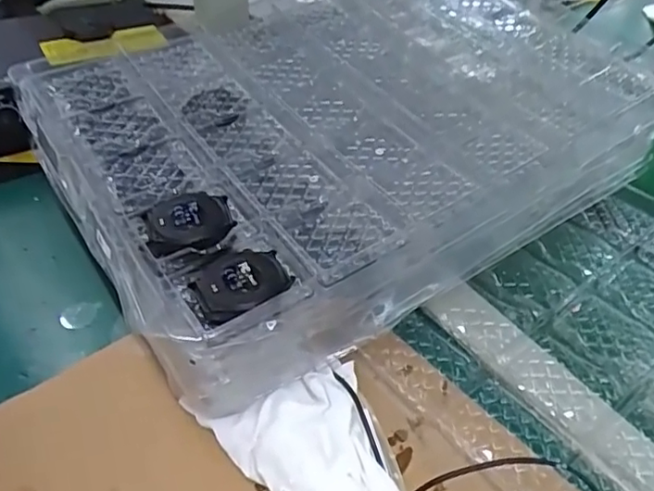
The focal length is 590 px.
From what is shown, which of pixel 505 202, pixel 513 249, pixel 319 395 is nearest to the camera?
pixel 319 395

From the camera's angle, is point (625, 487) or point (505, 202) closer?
point (625, 487)

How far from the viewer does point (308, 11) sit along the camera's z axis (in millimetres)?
546

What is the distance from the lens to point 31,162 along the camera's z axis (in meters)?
0.52

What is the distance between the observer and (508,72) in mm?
484

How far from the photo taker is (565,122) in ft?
1.41

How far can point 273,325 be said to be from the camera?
12.10 inches

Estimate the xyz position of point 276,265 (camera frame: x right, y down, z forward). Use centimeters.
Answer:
(-2.8, 1.1, 33.1)

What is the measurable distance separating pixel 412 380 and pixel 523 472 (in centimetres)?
8.1

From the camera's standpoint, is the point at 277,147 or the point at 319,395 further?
the point at 277,147

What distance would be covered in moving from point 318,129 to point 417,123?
0.07m

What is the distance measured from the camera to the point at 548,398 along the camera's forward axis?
1.151ft

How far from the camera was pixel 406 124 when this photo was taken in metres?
0.43

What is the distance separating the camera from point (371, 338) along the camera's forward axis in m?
0.36

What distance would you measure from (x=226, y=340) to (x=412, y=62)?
31.7 cm

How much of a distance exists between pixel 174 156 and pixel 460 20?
306mm

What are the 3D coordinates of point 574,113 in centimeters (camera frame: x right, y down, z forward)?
(18.9, -10.1, 43.6)

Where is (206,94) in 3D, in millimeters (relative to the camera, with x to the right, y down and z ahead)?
(-92, -116, 456)

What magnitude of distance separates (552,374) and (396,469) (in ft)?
0.40

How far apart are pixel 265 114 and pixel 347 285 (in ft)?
0.55

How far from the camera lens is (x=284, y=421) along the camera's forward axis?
31.6 centimetres

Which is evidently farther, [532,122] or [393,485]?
[532,122]

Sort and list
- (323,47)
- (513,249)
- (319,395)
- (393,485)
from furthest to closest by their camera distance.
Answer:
(323,47)
(513,249)
(319,395)
(393,485)
